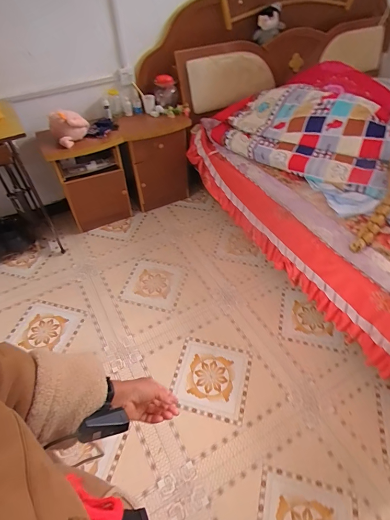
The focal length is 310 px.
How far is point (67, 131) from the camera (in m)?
1.416
